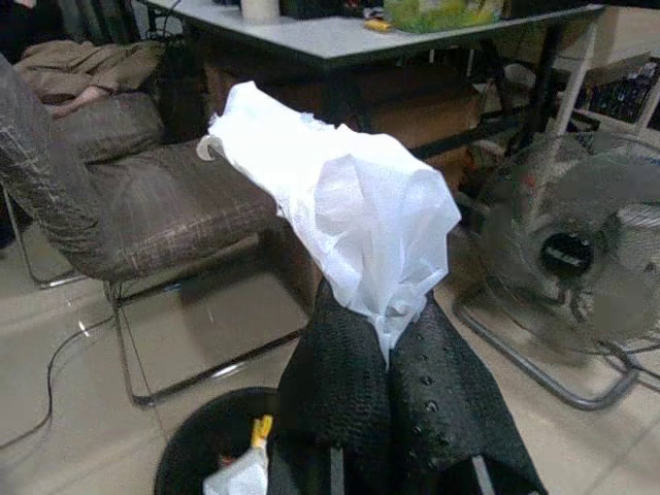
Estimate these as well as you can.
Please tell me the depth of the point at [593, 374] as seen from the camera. about 103.0 cm
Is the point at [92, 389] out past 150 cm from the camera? no
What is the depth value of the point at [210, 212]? about 80.0 cm
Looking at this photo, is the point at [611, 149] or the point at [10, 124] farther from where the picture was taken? the point at [611, 149]
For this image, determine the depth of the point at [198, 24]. about 94.5 cm
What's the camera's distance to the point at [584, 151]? about 81.3 cm
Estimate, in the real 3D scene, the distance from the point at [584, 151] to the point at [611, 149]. about 4.4 cm
